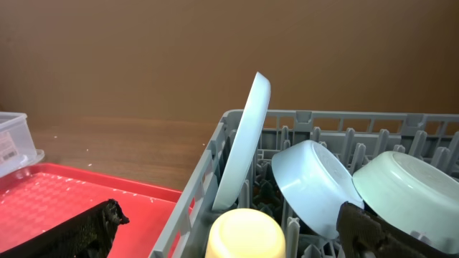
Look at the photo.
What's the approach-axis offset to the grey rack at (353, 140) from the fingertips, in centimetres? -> ~30.2 centimetres
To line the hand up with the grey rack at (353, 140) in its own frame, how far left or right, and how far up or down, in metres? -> 0.225 metres to the right / 0.122 metres down
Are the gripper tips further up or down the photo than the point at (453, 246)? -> up
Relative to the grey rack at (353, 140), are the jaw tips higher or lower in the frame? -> lower
